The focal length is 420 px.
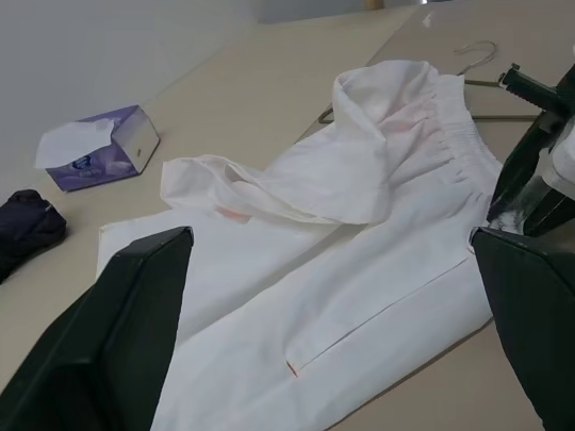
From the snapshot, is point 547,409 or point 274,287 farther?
point 274,287

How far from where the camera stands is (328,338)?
0.813 ft

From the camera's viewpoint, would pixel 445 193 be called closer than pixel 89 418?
No

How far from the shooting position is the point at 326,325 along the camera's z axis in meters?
0.256

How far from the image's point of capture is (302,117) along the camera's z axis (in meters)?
0.513

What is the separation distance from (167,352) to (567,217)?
254 millimetres

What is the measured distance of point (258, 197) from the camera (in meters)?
0.374

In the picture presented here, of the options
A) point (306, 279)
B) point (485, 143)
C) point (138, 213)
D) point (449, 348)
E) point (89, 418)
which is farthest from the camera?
point (138, 213)

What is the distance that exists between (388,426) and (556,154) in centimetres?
14.8

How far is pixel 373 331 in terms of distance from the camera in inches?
9.58

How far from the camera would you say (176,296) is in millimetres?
90

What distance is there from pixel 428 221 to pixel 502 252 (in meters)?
0.212

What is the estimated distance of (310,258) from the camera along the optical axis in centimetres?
30.3

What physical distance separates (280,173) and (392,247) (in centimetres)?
14.4

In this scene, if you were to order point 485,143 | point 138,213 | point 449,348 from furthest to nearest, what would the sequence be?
point 138,213 > point 485,143 > point 449,348

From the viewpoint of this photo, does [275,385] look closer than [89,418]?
No

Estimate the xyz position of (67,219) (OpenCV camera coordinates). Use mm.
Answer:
(-258, 5, 488)

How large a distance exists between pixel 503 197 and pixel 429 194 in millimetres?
59

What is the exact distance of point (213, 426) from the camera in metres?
0.229

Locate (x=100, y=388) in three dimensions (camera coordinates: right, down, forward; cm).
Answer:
(-2.8, 2.6, 6.1)

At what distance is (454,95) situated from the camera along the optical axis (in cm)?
40.9

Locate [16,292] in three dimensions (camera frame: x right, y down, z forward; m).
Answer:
(-0.265, 0.075, 0.405)

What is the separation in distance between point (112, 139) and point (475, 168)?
392 mm
